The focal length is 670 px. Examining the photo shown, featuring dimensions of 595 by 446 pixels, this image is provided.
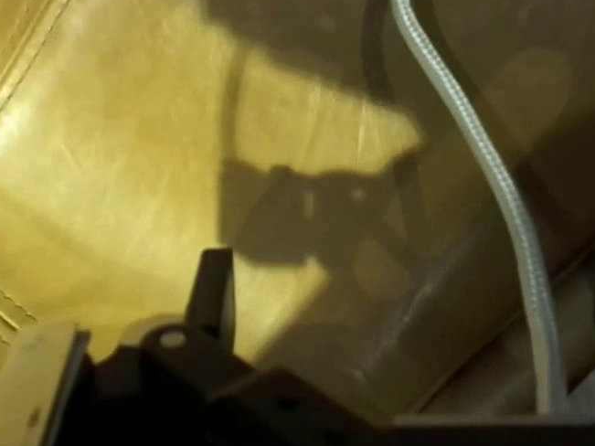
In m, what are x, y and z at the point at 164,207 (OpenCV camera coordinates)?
(-0.050, -0.006, 0.249)

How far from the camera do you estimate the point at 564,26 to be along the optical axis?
21.4 cm

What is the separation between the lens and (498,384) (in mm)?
245

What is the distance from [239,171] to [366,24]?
0.222 ft

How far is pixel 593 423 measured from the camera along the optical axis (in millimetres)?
98

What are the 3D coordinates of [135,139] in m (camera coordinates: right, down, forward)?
(-0.059, -0.031, 0.244)

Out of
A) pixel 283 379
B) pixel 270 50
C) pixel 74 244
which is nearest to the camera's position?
pixel 283 379

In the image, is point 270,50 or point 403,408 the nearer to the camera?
point 270,50

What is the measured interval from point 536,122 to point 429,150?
0.036m

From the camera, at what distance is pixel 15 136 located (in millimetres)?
249

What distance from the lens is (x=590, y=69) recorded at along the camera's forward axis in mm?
216

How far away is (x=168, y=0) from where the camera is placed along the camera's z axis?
0.231m

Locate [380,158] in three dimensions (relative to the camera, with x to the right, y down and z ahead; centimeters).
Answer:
(2.9, -2.3, 23.4)

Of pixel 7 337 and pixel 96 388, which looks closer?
pixel 96 388

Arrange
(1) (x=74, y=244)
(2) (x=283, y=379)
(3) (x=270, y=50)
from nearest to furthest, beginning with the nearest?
(2) (x=283, y=379) < (3) (x=270, y=50) < (1) (x=74, y=244)

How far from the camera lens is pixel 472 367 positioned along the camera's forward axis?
0.249 meters

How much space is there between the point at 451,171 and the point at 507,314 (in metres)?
0.057

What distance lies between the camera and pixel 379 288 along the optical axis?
24.5cm

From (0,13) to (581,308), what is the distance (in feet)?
0.755

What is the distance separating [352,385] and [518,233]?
86 millimetres

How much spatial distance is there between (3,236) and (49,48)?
0.073m

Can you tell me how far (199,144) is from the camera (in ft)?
0.794

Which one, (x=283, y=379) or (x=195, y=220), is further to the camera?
(x=195, y=220)
